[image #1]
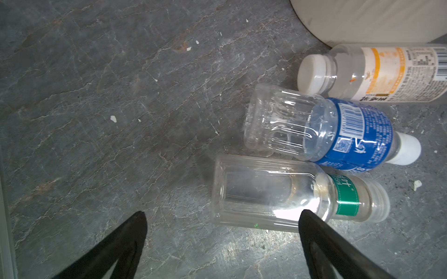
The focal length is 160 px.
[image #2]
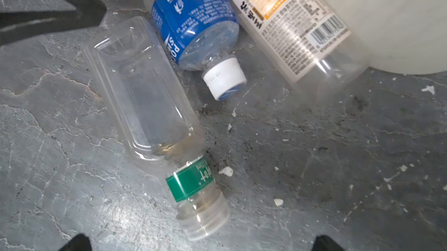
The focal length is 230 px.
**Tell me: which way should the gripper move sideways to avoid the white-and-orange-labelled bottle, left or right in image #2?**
Left

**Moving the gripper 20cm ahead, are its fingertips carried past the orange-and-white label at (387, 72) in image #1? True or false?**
True

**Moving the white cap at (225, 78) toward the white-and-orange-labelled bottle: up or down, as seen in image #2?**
Up

